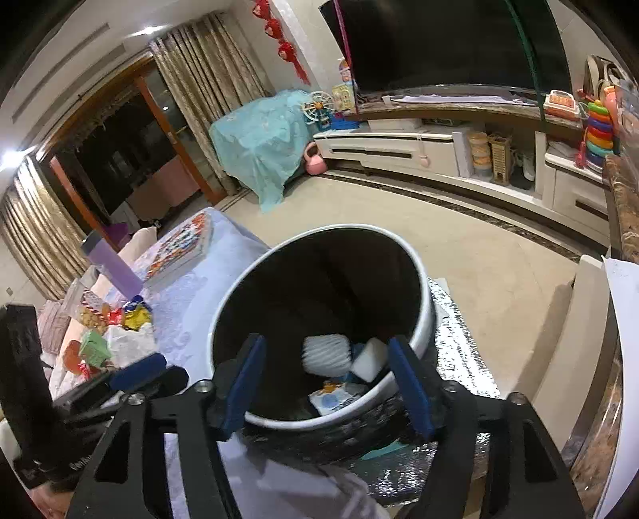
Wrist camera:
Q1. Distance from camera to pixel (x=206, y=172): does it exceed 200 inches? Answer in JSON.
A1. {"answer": false}

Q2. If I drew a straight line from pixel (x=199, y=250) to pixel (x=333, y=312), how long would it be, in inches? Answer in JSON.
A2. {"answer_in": 10.7}

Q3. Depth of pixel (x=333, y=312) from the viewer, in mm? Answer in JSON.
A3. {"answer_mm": 320}

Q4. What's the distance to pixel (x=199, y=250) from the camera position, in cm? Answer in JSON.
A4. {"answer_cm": 40.8}

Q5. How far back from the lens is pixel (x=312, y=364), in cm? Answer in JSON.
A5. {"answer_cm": 28.6}

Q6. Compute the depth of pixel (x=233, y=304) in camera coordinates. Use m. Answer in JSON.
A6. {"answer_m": 0.249}

